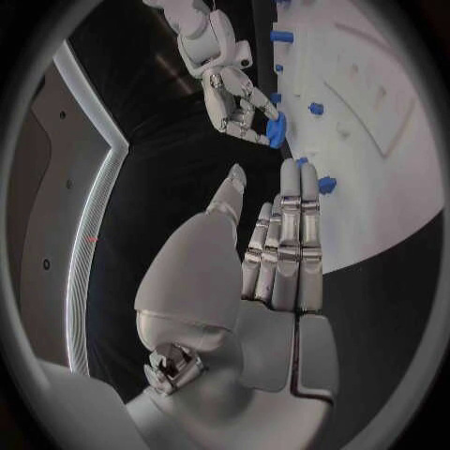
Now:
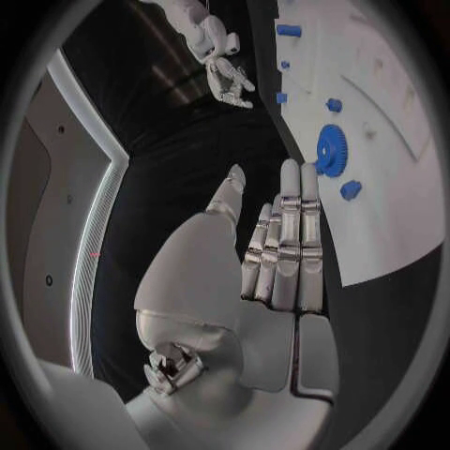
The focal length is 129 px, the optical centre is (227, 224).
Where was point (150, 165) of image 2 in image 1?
[150, 154]
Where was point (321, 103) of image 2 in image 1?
[307, 106]
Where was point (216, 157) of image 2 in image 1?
[214, 149]
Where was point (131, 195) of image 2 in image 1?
[130, 182]
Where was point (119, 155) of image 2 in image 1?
[119, 142]
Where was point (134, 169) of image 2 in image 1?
[133, 157]
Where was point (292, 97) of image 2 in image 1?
[284, 98]
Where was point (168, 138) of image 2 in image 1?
[168, 127]
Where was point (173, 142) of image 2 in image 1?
[174, 132]
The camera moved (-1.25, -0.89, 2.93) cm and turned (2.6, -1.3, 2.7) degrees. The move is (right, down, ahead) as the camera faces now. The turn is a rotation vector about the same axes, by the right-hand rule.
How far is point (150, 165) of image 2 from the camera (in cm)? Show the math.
In image 1: (150, 154)
Lens distortion: too large to triangulate
Depth ~ 130.2 cm
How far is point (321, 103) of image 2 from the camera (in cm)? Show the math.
In image 1: (307, 106)
Lens distortion: too large to triangulate
Depth ~ 13.1 cm
